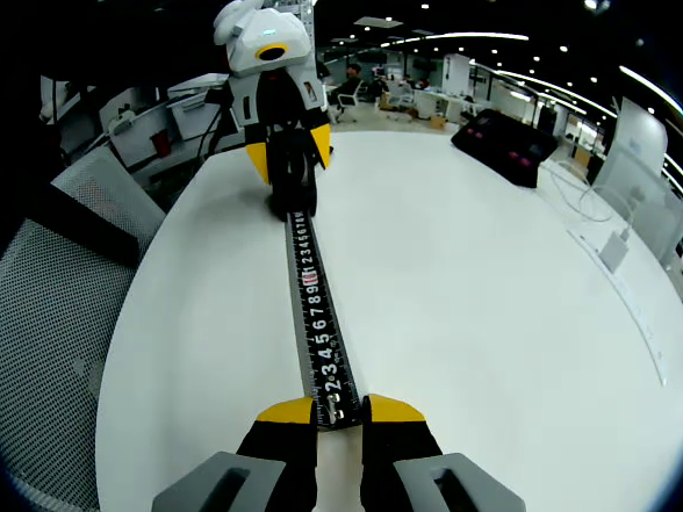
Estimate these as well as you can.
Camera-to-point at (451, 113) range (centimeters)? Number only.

336.0

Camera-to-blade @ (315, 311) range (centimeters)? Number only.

15.5

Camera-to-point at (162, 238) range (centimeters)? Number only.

24.2

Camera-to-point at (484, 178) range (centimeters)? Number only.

35.4

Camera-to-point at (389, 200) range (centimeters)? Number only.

27.5

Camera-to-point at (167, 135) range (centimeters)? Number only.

89.5

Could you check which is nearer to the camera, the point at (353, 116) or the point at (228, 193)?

point at (228, 193)

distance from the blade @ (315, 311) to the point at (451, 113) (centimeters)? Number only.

446.0

